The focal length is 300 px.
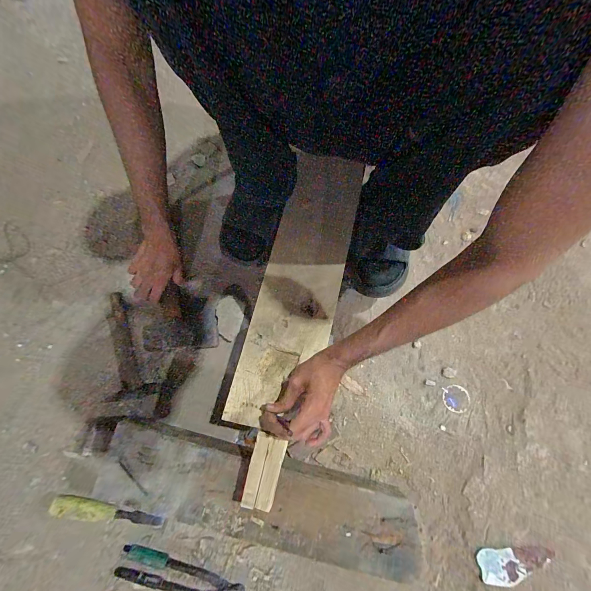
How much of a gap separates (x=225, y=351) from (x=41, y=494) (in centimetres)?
38.0

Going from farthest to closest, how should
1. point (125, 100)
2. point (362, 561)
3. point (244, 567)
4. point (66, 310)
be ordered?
point (66, 310), point (244, 567), point (362, 561), point (125, 100)

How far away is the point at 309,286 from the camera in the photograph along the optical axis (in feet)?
1.71

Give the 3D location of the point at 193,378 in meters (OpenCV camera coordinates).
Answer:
(-0.200, 0.161, 0.579)

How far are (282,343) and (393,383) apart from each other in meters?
0.27

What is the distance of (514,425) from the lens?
585 millimetres

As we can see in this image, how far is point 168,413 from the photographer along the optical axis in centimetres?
55.9

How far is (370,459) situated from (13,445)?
65.7 cm

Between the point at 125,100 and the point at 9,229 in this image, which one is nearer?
the point at 125,100

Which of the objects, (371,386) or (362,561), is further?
(371,386)

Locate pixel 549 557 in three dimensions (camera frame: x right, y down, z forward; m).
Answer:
(0.445, 0.460, 0.519)

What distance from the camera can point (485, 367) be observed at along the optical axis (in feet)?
2.06

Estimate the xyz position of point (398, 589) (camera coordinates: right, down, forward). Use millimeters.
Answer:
(175, 499, 502)

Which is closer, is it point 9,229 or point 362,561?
point 362,561

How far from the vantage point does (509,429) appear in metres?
0.58

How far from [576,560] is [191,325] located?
82.7 centimetres

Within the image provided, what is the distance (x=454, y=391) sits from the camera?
0.60 metres

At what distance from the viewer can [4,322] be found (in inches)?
24.20

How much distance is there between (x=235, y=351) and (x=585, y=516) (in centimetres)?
72.7

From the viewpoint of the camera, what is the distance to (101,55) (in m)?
0.34

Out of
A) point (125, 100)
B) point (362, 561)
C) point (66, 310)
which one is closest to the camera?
point (125, 100)

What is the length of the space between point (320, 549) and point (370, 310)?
1.379 feet

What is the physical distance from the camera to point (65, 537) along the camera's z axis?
19.58 inches
